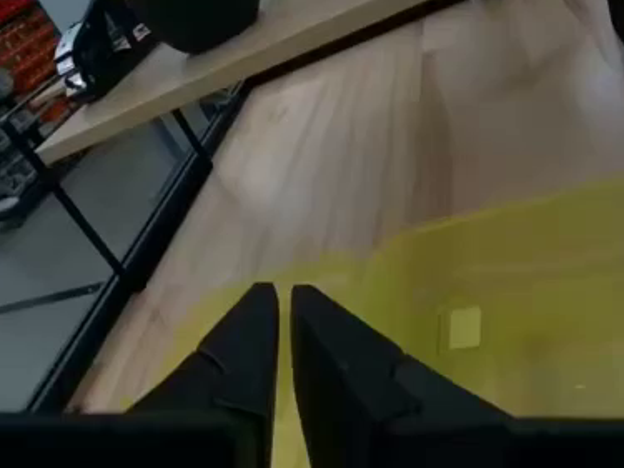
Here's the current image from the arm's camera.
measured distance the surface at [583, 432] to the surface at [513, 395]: 22.4 centimeters
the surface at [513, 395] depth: 24.4 centimeters
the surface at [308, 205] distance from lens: 44.4 centimeters
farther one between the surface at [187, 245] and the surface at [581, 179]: the surface at [187, 245]
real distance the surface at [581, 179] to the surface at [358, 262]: 13.8 centimeters
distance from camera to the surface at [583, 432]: 3.8 centimeters
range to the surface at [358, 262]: 36.0 centimeters
